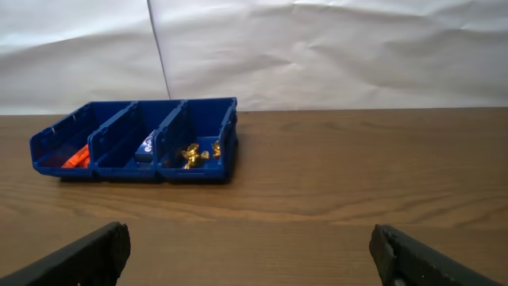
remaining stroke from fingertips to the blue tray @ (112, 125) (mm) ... 300
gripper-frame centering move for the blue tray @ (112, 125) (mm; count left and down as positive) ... +229, +94
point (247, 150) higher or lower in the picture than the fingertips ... higher
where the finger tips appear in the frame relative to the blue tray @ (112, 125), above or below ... below
